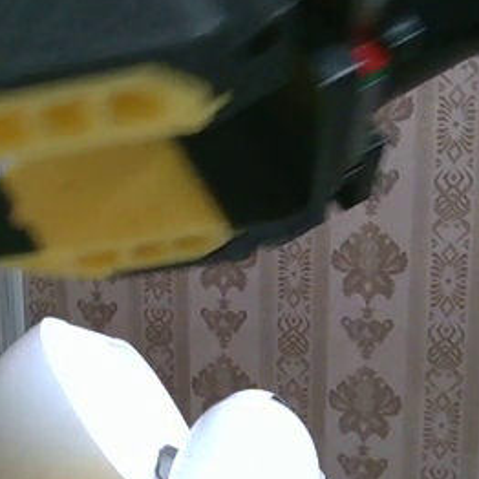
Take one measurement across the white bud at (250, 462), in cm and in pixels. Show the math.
Real size ≈ 1.4 cm
Endpoints: (174, 472), (315, 455)
Size in pixels = √((315 − 174)² + (472 − 455)²) = 142 px
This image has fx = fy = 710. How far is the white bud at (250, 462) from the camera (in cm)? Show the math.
Distance from the camera = focal length × real size / size in pixels = 710 × 1.4 / 142 = 7.0 cm
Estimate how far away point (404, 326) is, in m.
0.65
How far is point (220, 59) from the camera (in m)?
0.11
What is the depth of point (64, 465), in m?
0.06
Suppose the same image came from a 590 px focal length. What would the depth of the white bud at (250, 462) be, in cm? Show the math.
Distance from the camera = focal length × real size / size in pixels = 590 × 1.4 / 142 = 5.8 cm
